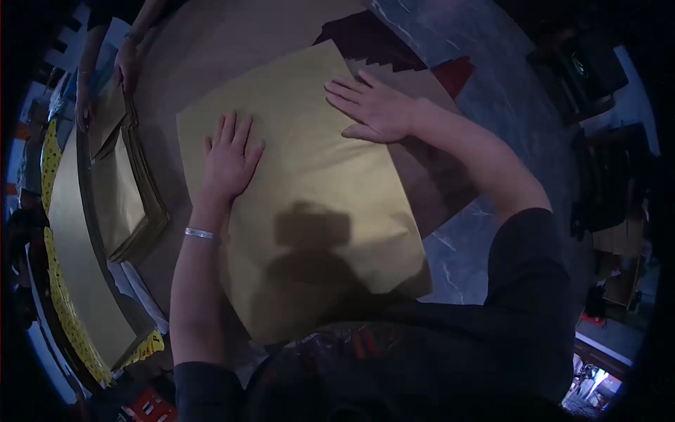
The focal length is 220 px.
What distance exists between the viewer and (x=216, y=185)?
284 mm

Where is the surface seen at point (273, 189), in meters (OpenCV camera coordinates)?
(-0.102, -0.037, 0.336)

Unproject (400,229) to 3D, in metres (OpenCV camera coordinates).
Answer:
(0.101, 0.028, 0.334)

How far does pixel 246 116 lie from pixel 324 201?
200 mm

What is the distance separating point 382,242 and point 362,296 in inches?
4.12

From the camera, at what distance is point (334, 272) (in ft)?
1.143

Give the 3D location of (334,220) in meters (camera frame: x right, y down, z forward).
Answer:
(-0.004, 0.013, 0.336)

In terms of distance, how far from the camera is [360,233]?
339 mm

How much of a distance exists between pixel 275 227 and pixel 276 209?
2.9 centimetres

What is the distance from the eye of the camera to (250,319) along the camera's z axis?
340 millimetres

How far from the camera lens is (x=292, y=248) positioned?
1.116 feet

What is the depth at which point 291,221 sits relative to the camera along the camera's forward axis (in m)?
0.335

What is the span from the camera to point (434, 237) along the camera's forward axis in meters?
0.871

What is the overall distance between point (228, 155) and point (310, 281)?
24.6 centimetres

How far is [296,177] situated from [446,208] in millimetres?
256

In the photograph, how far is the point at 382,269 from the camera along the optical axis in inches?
13.55

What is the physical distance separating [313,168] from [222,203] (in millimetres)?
151

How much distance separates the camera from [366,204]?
1.090 feet
